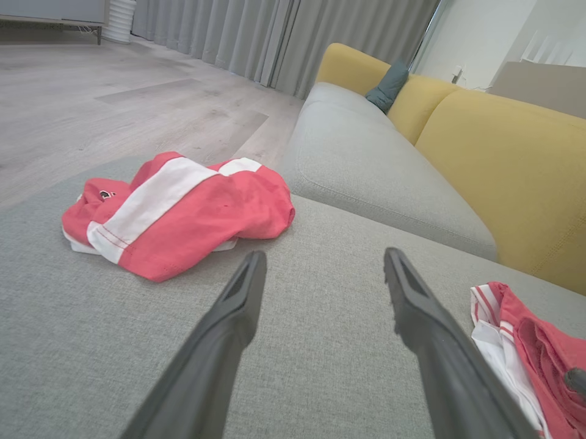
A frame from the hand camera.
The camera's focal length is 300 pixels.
From the lens, the yellow backrest at (542, 177) is about 0.7 metres away.
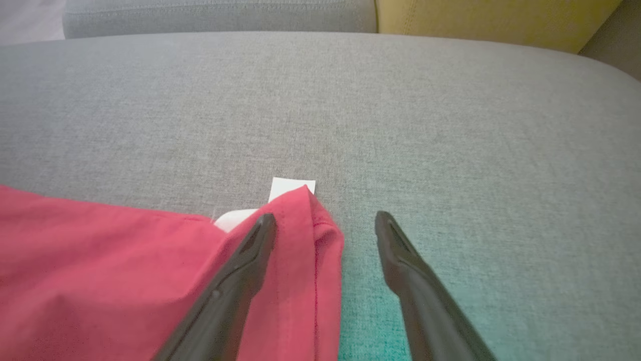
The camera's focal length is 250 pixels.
From the lens, the spot at (288, 270) is about 0.1 metres away.
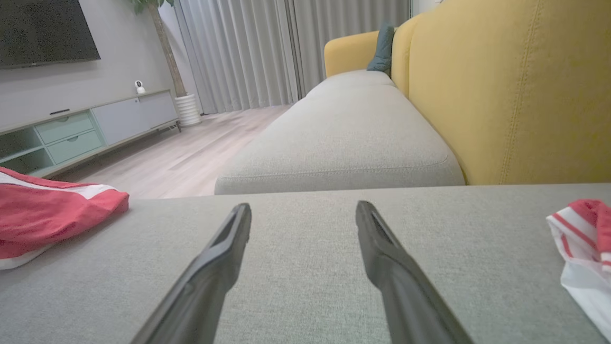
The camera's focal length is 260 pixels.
From the lens, the garment at (25, 217) is about 0.3 metres away.
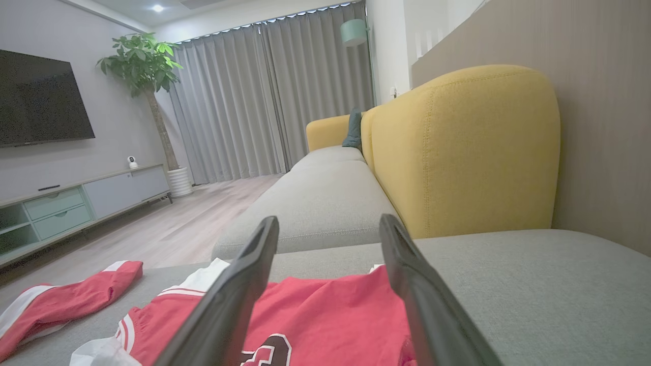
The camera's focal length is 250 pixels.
From the lens, the spot at (397, 44) is about 1.9 metres away.
